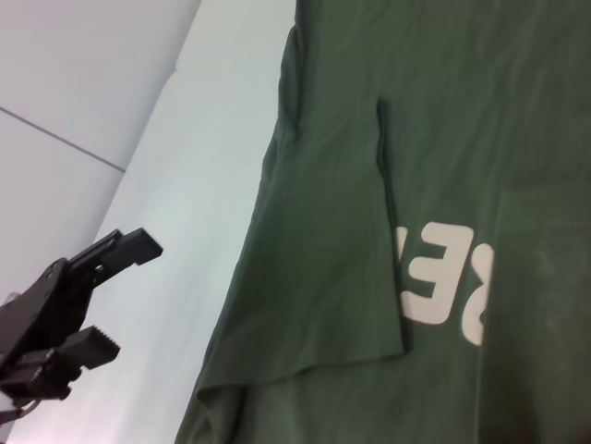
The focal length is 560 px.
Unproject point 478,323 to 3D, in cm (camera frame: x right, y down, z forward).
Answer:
(8.1, 4.5, 25.6)

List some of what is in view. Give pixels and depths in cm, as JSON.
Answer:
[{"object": "shirt", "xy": [461, 110], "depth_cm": 32.3}, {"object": "lettering", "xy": [444, 287], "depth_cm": 28.0}]

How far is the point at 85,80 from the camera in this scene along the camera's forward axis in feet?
2.553

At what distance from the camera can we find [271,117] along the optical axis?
1.672 feet

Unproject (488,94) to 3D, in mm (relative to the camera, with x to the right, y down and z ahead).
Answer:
(104, -72, 312)

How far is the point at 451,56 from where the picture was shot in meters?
0.350

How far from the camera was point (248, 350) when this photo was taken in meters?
0.368

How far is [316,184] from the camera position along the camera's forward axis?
1.304ft

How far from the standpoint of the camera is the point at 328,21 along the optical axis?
49.9 cm

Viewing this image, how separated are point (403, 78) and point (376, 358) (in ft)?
0.628

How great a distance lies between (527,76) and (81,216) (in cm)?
64.9

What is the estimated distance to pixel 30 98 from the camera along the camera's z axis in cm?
73.7

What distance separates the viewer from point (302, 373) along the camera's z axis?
0.331 meters

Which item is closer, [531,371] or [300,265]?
[531,371]

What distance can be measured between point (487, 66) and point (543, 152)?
78 millimetres

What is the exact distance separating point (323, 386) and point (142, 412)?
0.217m

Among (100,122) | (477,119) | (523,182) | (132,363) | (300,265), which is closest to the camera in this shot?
(523,182)

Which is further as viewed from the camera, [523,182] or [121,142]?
[121,142]
